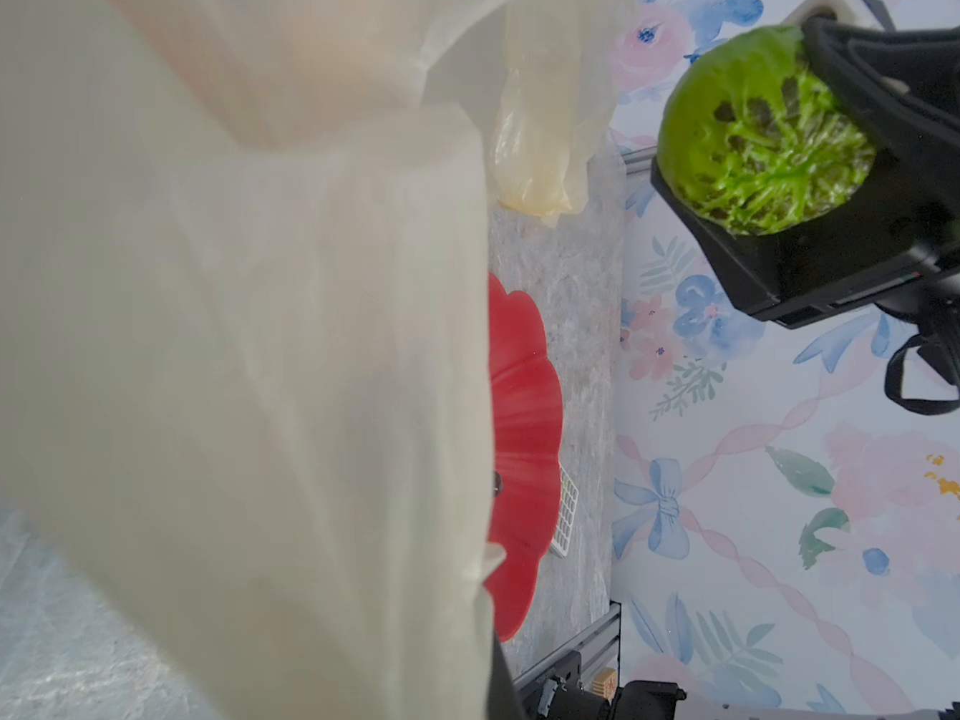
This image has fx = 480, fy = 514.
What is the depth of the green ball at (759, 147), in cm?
16.9
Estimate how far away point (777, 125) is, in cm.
16.5
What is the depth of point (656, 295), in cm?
85.8
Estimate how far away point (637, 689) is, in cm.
46.0
